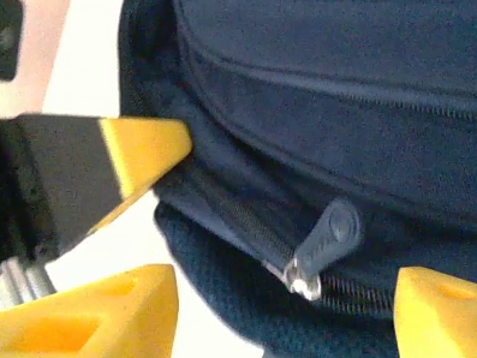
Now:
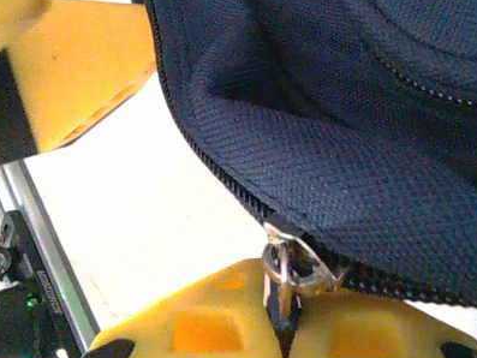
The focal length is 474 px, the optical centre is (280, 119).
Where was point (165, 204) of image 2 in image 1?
[144, 260]
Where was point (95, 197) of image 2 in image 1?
[97, 274]
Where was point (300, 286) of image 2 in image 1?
moved
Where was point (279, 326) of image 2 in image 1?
on the gripper
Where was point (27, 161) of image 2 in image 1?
[46, 265]
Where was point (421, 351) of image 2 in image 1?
on the gripper
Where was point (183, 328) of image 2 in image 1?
on the gripper
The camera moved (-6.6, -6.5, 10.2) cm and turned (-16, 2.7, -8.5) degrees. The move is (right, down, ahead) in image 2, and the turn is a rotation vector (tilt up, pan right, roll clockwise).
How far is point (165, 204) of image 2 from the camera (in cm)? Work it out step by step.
Match in image 1: (144, 260)
Lens distortion: small
With the camera's turn undone = (144, 260) rotated by (16, -2.7, 8.5) degrees = (115, 103)
Parallax in y = 103 - 204 = -101 px
Pixels from centre = 103 - 119 = -16 px
Depth = (focal length * move down - pixels from centre * move ahead) / parallax = (474 * (-6.5) - (-16) * 10.2) / (-101) = (-3081 - (-163.2)) / (-101) = -2917.8 / (-101) = 28.9 cm
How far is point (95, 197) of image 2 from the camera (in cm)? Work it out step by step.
Match in image 1: (97, 274)
Lens distortion: small
With the camera's turn undone = (97, 274) rotated by (16, -2.7, 8.5) degrees = (68, 109)
Parallax in y = 109 - 197 = -88 px
Pixels from centre = 109 - 119 = -10 px
Depth = (focal length * move down - pixels from centre * move ahead) / parallax = (474 * (-6.5) - (-10) * 10.2) / (-88) = (-3081 - (-102)) / (-88) = -2979 / (-88) = 33.9 cm
